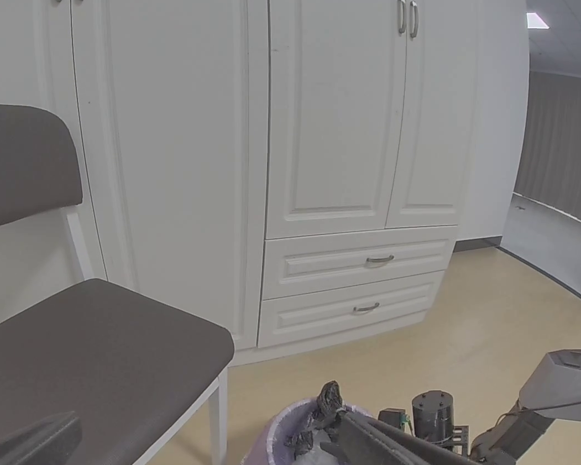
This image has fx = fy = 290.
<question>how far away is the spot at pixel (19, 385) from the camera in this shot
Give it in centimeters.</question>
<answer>21.7 centimeters</answer>
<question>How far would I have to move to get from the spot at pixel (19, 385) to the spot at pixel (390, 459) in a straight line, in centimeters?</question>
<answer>41.1 centimeters</answer>
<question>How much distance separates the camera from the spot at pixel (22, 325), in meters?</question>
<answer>0.316 meters</answer>
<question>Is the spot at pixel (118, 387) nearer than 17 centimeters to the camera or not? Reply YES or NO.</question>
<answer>NO</answer>
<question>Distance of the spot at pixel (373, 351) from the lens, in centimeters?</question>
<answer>102.9 centimeters</answer>
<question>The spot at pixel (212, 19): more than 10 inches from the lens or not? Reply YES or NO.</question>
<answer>YES</answer>
